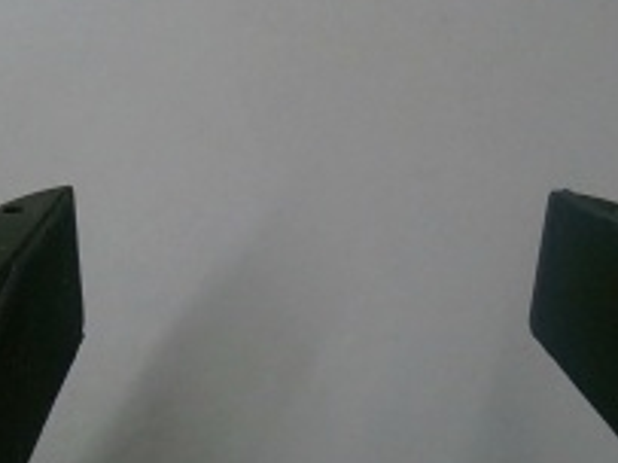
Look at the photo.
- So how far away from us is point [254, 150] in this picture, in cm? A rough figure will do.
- about 18 cm
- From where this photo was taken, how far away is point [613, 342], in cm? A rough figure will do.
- about 9 cm
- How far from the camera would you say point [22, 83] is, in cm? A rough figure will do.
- about 17 cm
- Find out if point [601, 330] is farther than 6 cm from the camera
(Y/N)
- Y
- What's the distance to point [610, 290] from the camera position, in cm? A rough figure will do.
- about 9 cm
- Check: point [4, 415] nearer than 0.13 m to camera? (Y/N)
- Y
